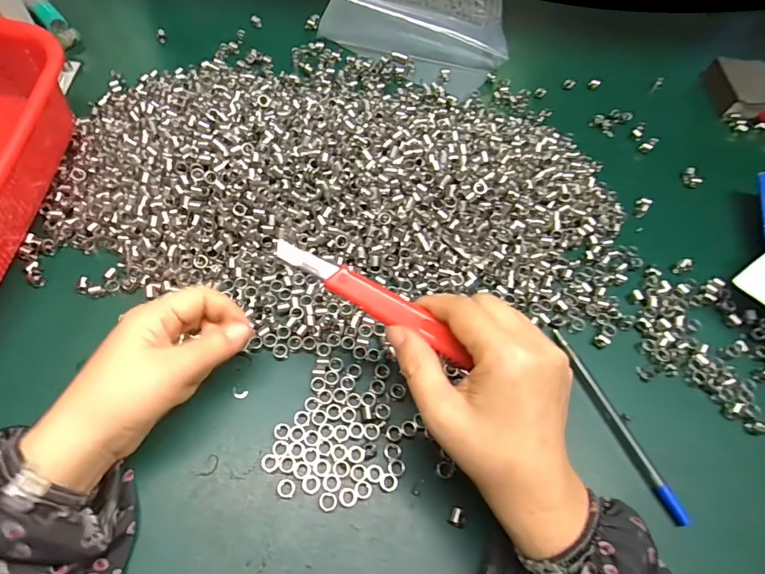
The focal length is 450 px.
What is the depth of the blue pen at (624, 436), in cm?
31.5
